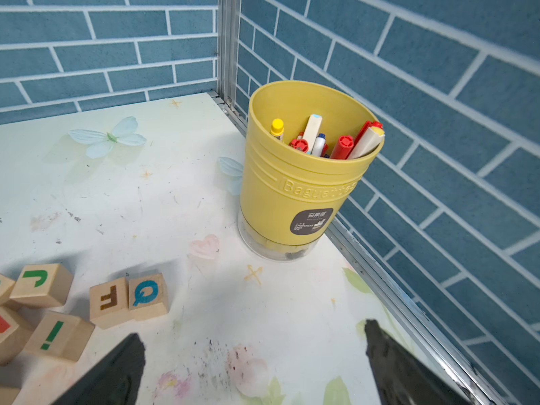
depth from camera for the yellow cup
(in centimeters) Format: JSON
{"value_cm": 18.3}

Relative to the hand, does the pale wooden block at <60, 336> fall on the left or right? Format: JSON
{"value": "left"}

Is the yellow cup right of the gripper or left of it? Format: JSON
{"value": "right"}

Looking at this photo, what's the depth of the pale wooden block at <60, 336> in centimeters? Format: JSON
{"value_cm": 18.4}

